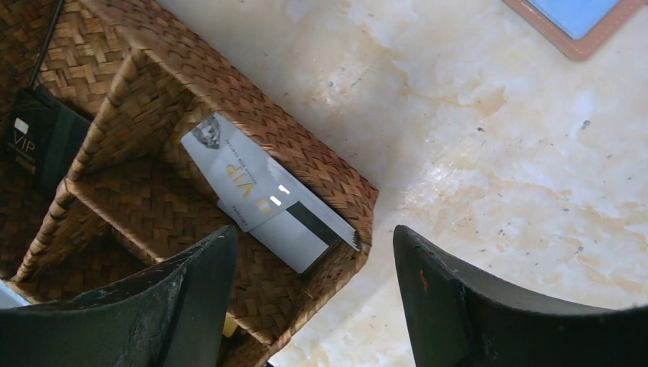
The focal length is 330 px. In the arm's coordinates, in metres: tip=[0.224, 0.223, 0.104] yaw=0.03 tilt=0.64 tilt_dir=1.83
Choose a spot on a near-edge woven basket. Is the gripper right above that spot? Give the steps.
Near-edge woven basket: at (131, 68)
Spot straight below the gripper: (321, 220)
Gap right in the picture ≈ -0.092 m
Gap up in the picture ≈ 0.072 m
Picture right, in the arm's axes = (cos(yaw), sin(yaw)) = (cos(0.03), sin(0.03)) = (1.000, 0.030)
Picture up, in the arm's axes = (-sin(yaw), cos(yaw)) = (-0.030, 1.000)
Move = gap right × picture right + gap up × picture up = -0.092 × (1.000, 0.030) + 0.072 × (-0.030, 1.000) = (-0.094, 0.069) m
Target = tip + move = (0.224, 0.223) + (-0.094, 0.069) = (0.130, 0.292) m
Length of the move = √((-0.094)² + 0.069²) = 0.117 m
Lined up (within 0.02 m)? 0.117 ≥ 0.02, so no
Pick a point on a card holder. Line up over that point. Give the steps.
Card holder: at (579, 49)
Spot straight below the gripper: (321, 220)
Gap right in the picture ≈ 0.137 m
Gap up in the picture ≈ 0.086 m
Picture right, in the arm's axes = (cos(yaw), sin(yaw)) = (cos(0.03), sin(0.03)) = (1.000, 0.030)
Picture up, in the arm's axes = (-sin(yaw), cos(yaw)) = (-0.030, 1.000)
Move = gap right × picture right + gap up × picture up = 0.137 × (1.000, 0.030) + 0.086 × (-0.030, 1.000) = (0.134, 0.090) m
Target = tip + move = (0.224, 0.223) + (0.134, 0.090) = (0.358, 0.313) m
Length of the move = √(0.134² + 0.090²) = 0.161 m
Already lined up (within 0.02 m)? 0.161 ≥ 0.02, so no
